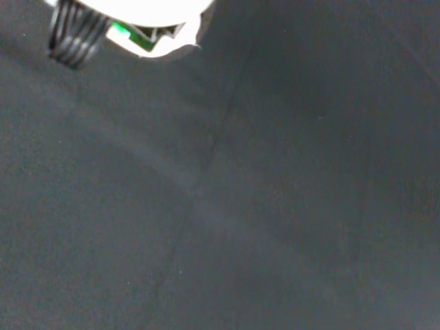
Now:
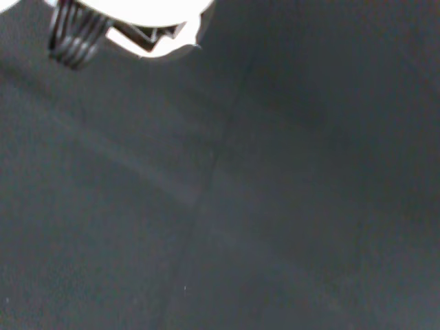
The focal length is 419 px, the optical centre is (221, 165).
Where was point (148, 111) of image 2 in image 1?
[146, 91]
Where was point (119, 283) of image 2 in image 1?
[113, 265]
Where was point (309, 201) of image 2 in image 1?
[309, 190]
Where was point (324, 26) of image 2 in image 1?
[327, 15]
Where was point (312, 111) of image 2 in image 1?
[313, 100]
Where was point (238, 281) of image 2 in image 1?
[235, 268]
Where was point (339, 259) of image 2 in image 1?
[338, 250]
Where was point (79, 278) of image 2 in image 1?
[71, 259]
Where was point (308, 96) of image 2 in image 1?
[309, 85]
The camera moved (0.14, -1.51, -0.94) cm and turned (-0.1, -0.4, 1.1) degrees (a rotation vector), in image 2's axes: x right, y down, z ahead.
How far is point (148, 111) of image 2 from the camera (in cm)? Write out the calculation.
Match in image 1: (146, 91)
Lens distortion: small
Without the rotation = (146, 91) rotated by (0.1, 0.4, -1.1) degrees = (148, 92)
Shift in y = 92 - 111 = -19 px
Pixels from centre = 92 - 165 = -73 px
Depth = (focal length * move down - pixels from centre * move ahead) / shift = (419 * (-1.51) - (-73) * (-0.94)) / (-19) = (-632.69 - 68.62) / (-19) = -701.31 / (-19) = 36.9 cm
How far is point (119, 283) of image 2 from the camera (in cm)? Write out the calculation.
Match in image 1: (113, 265)
Lens distortion: small
Without the rotation = (113, 265) rotated by (0.1, 0.4, -1.1) degrees = (118, 266)
Shift in y = 266 - 283 = -17 px
Pixels from centre = 266 - 165 = 101 px
Depth = (focal length * move down - pixels from centre * move ahead) / shift = (419 * (-1.51) - 101 * (-0.94)) / (-17) = (-632.69 - (-94.94)) / (-17) = -537.75 / (-17) = 31.6 cm
